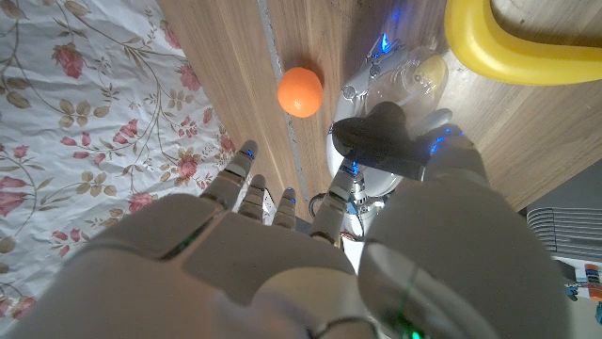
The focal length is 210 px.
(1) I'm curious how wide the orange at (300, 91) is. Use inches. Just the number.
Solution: 2.9
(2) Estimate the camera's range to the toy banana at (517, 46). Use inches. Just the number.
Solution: 8.0
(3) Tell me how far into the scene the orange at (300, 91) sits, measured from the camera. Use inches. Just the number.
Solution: 12.9
